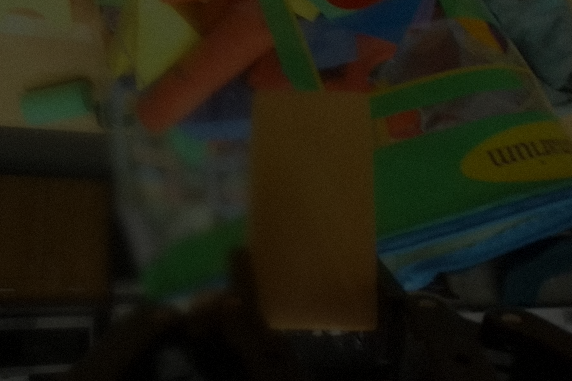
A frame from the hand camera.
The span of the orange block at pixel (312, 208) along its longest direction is 8 cm.
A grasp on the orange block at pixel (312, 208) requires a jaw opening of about 4 cm.
